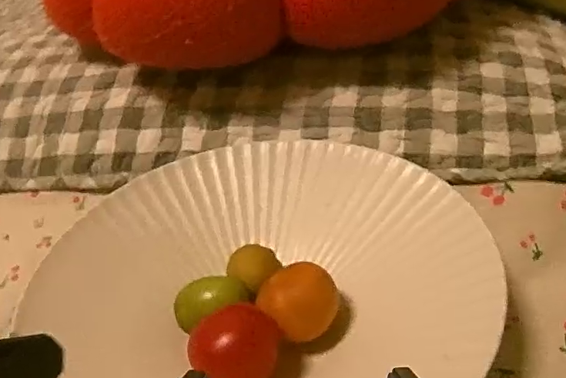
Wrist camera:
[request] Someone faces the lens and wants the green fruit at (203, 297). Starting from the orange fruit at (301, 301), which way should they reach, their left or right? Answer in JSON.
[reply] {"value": "right"}
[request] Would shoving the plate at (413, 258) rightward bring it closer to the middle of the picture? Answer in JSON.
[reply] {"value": "no"}
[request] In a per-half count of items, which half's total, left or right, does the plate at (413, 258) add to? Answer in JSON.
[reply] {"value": "right"}
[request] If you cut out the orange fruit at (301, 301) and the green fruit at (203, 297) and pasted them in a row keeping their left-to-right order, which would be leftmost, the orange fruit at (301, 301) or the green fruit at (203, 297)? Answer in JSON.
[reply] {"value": "the green fruit"}
